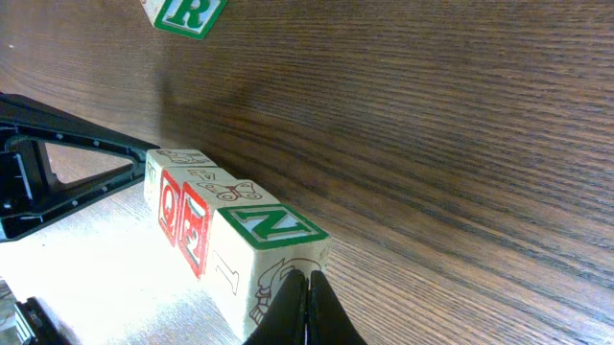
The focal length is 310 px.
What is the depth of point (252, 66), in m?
0.159
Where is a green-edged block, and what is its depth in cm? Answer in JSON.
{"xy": [186, 17], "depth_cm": 15.8}
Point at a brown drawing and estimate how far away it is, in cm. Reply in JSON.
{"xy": [271, 279], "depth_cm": 8.9}
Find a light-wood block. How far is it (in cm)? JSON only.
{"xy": [267, 242], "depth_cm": 8.9}
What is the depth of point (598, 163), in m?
0.087
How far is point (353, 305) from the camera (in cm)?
13.9
